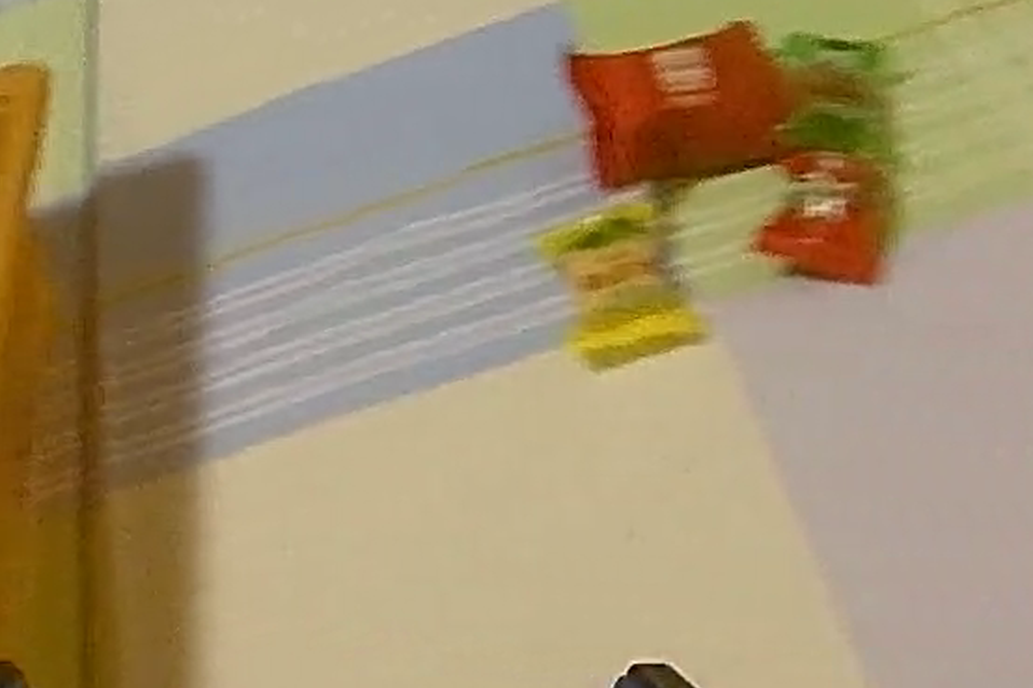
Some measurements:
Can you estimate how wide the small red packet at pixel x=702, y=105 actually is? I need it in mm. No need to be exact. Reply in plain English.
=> Close to 36 mm.
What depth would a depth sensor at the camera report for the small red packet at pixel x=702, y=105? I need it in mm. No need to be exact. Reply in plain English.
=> The camera is 351 mm from the small red packet at pixel x=702, y=105.
